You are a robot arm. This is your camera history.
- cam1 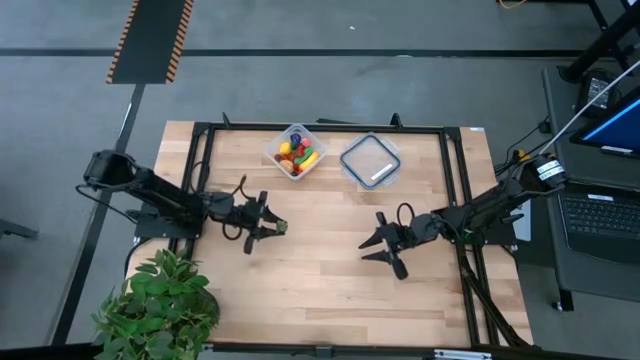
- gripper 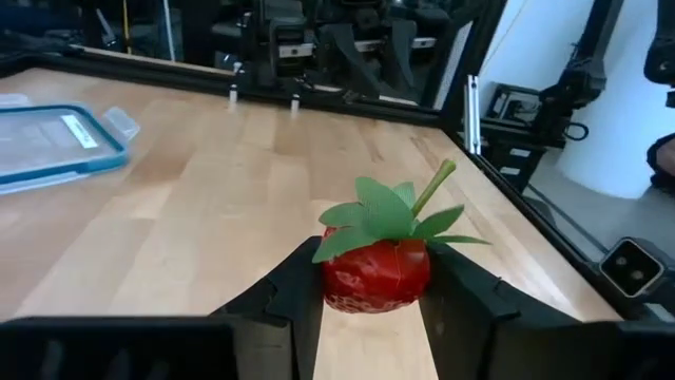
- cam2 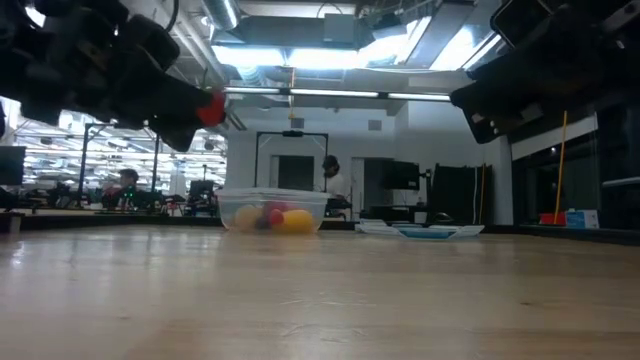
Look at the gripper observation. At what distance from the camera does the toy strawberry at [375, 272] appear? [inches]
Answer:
approximately 3.3in
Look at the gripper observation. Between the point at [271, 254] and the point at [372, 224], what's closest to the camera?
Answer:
the point at [372, 224]
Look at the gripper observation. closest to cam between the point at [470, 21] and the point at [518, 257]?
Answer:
the point at [518, 257]
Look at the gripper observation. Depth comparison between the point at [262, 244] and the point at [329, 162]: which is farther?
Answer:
the point at [329, 162]
